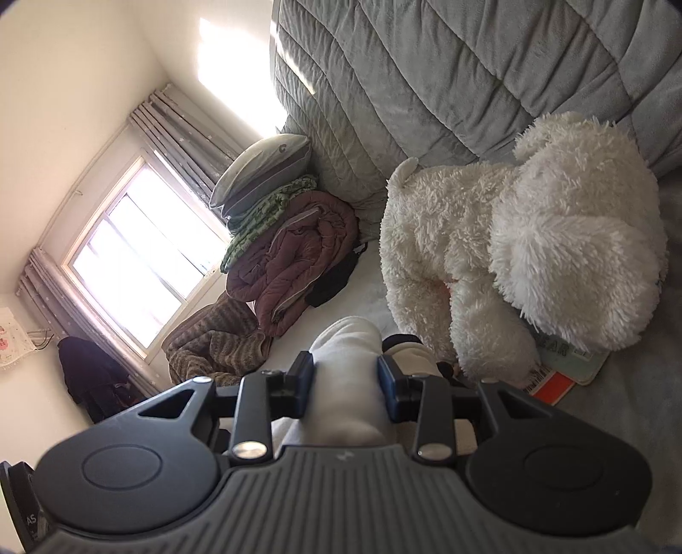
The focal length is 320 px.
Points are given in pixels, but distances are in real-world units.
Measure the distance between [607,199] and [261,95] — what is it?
4.806 ft

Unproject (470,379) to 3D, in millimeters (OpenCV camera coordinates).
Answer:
(100, 75, 228)

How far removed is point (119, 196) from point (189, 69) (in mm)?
1517

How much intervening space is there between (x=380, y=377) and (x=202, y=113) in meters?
3.04

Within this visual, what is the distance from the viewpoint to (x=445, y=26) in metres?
0.26

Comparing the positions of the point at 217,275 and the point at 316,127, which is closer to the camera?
the point at 316,127

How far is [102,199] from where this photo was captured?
230.1 cm

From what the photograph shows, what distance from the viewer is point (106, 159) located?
2245 mm

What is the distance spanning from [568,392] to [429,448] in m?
0.17

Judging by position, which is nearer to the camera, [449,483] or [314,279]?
[449,483]

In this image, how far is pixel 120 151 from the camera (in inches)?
89.56

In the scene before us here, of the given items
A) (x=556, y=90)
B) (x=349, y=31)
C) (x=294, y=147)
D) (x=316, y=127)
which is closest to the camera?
(x=556, y=90)

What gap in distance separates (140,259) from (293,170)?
2.28 m

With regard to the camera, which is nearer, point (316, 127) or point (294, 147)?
point (316, 127)

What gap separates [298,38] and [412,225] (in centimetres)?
63.3

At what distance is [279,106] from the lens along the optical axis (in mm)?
1116

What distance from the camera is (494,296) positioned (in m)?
0.22

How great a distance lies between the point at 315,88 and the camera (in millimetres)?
713

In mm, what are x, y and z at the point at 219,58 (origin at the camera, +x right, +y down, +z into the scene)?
(-602, -1097, 1173)

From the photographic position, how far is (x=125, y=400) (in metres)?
2.18

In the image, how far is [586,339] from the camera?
0.376 ft

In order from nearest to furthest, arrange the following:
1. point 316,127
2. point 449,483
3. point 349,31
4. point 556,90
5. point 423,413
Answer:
point 449,483
point 423,413
point 556,90
point 349,31
point 316,127

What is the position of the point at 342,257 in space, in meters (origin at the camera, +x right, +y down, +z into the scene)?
(0.000, -0.088, 1.076)
